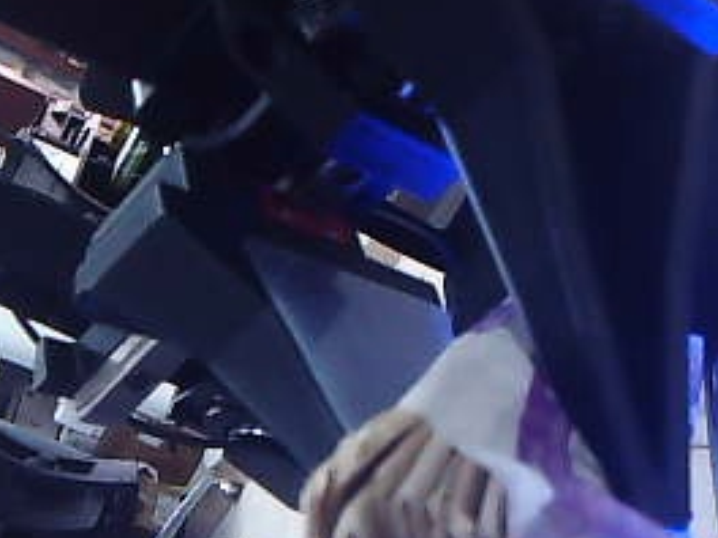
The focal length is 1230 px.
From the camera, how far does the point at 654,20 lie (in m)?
0.181

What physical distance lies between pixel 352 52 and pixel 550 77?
4.8 centimetres

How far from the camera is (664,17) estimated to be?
18.1 cm

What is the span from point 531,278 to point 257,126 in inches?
2.89

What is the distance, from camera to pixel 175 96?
0.691ft

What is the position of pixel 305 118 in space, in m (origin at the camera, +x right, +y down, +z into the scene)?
(-0.009, -0.024, 0.199)

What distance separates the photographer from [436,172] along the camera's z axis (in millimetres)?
208

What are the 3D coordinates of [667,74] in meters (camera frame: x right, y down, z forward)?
(0.046, -0.029, 0.183)

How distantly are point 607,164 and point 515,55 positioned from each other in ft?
0.090

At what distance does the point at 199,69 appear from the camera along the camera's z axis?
212 mm

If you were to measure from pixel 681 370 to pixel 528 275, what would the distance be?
0.85 inches

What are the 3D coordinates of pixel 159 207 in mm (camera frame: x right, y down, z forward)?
(-31, -9, 190)

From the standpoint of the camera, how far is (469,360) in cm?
14.6

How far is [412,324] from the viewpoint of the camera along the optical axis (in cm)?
20.3

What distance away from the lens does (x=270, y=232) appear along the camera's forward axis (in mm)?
195

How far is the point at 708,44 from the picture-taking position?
0.613 feet
